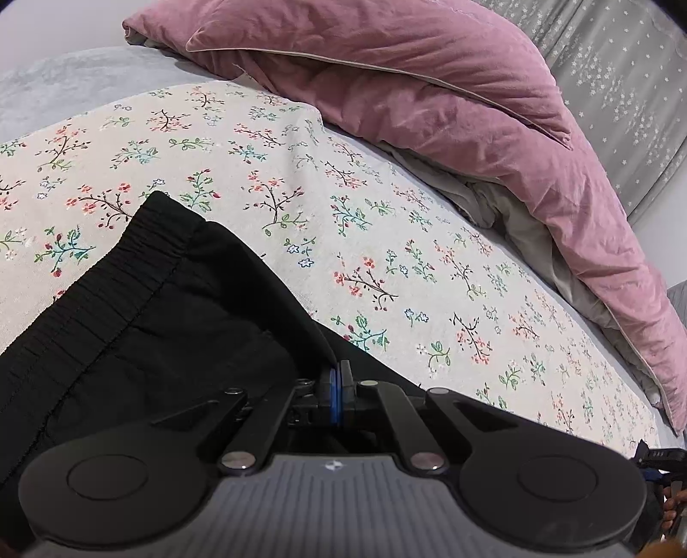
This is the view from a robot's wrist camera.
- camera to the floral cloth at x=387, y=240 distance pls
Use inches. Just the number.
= 10.9
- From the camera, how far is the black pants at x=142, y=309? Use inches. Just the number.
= 5.5
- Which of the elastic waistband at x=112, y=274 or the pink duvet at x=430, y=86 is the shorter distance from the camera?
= elastic waistband
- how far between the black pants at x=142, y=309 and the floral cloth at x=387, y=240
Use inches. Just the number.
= 8.2
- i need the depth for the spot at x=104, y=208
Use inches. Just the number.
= 6.6
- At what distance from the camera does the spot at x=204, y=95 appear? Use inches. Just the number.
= 12.7
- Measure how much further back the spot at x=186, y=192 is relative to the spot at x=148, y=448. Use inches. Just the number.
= 6.0
